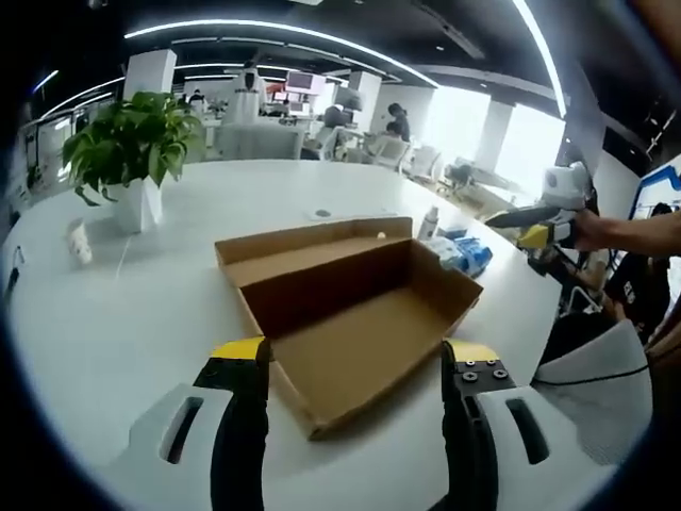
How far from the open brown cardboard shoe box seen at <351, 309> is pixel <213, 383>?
approximately 27.4cm
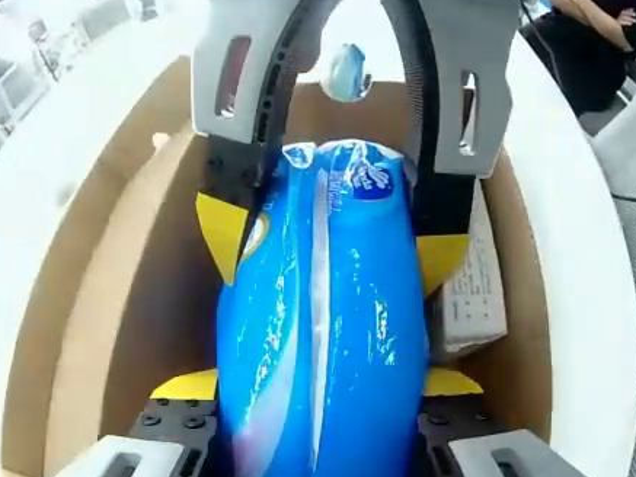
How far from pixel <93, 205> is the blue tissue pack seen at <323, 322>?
approximately 24.0cm
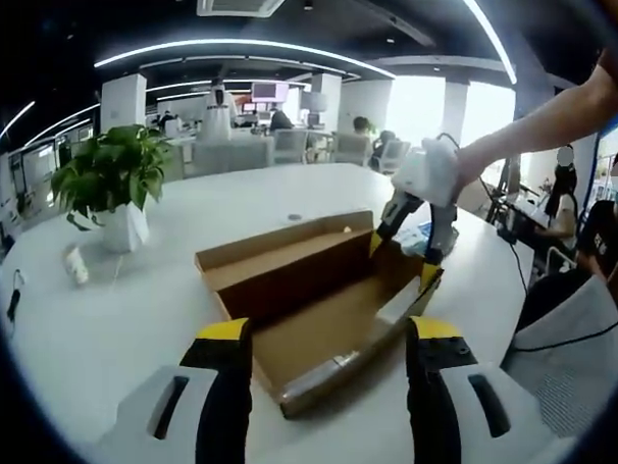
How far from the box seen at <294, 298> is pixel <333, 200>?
approximately 48.7cm
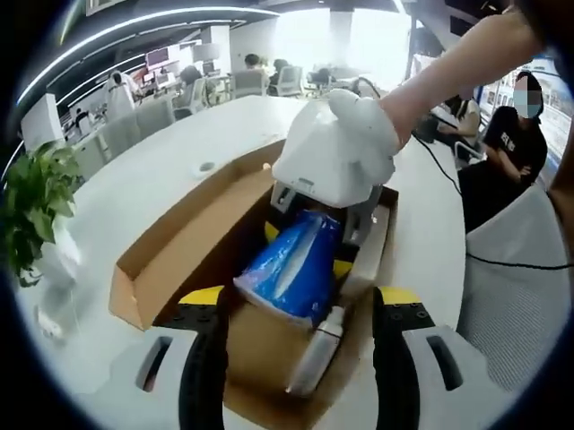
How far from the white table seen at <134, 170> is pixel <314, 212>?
approximately 60.8cm
